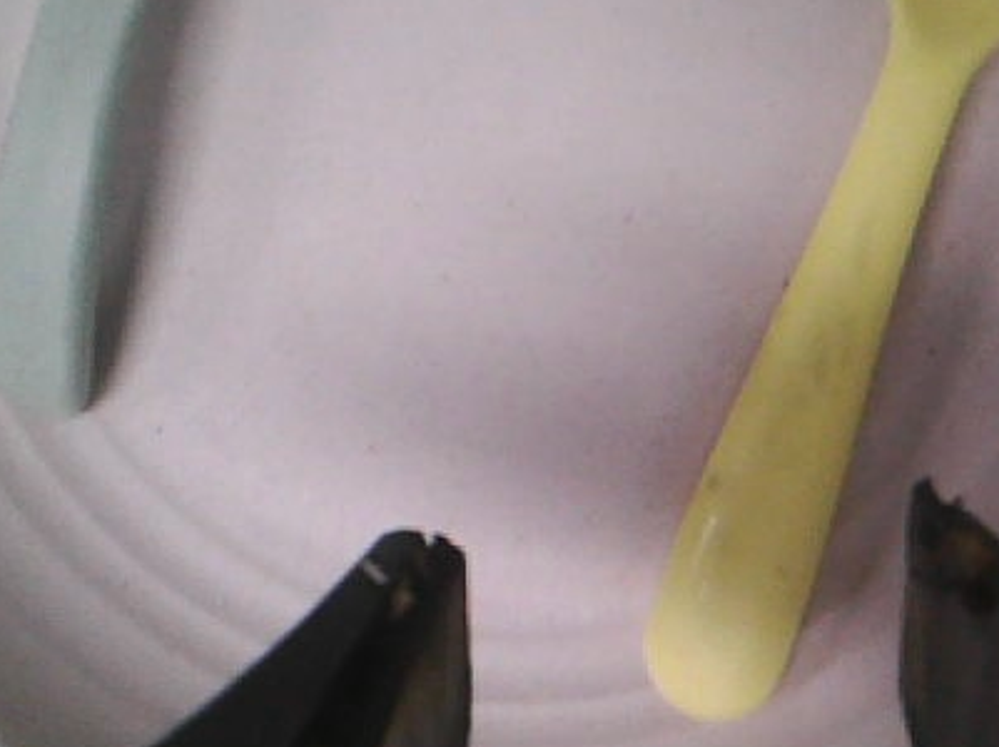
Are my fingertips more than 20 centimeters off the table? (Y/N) N
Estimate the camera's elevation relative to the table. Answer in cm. 19.1
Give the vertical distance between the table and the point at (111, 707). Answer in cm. 1.9
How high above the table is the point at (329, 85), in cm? 0.0
